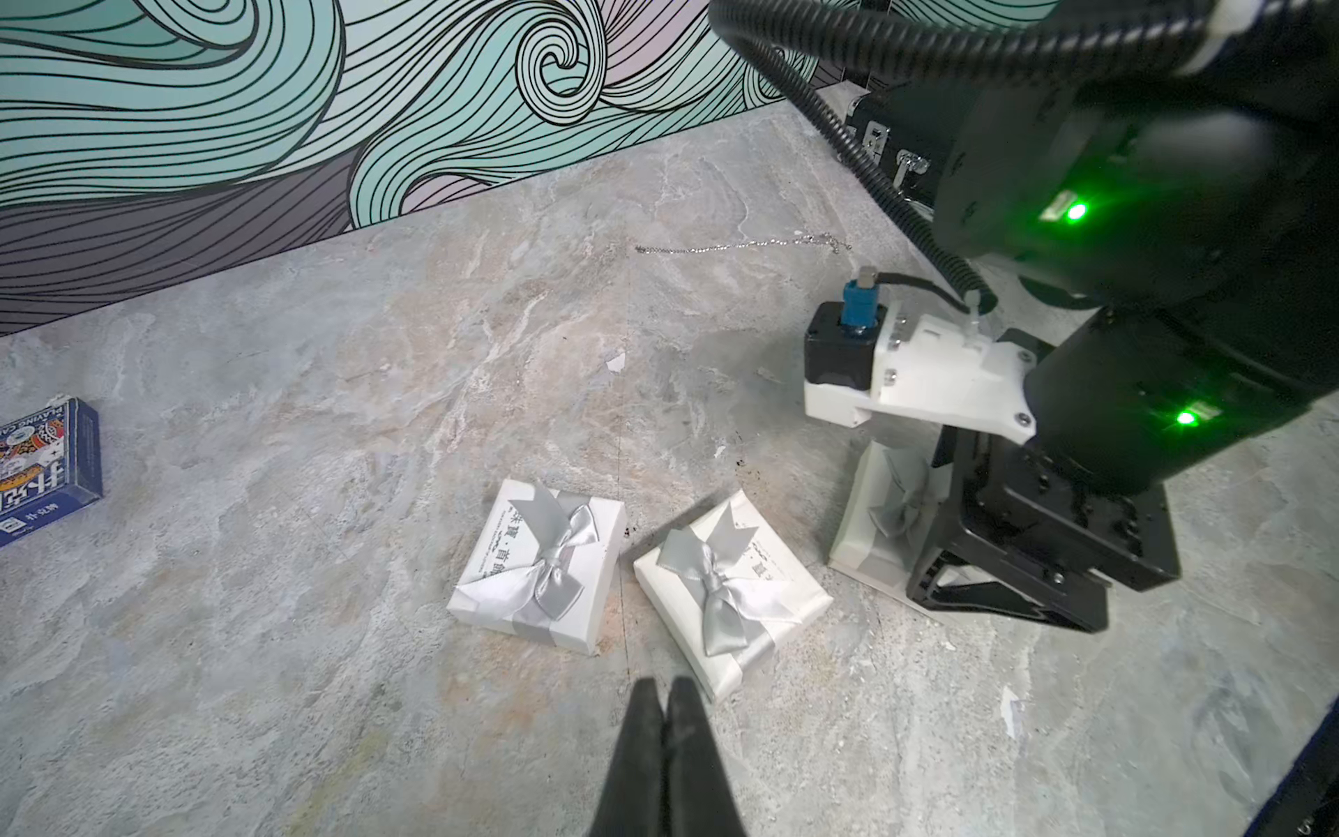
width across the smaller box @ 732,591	0.073 m
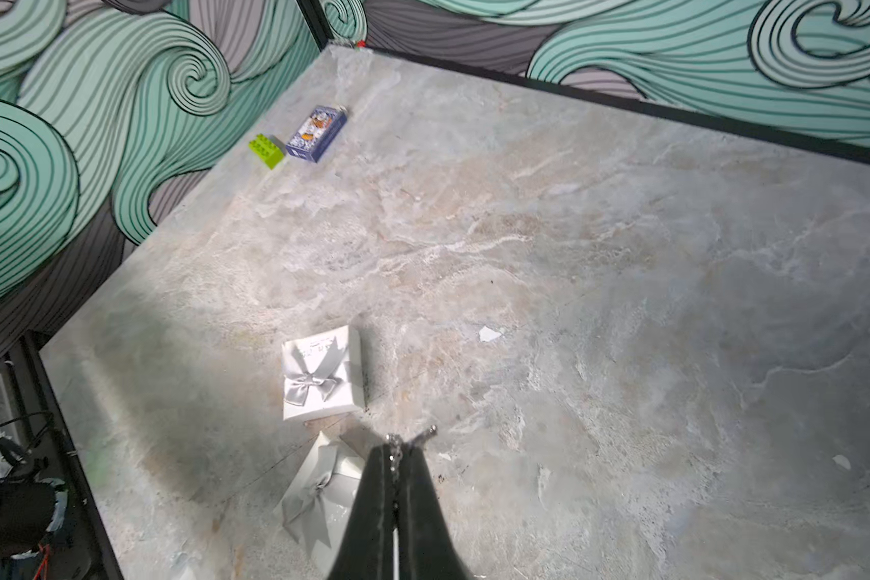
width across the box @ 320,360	0.078 m
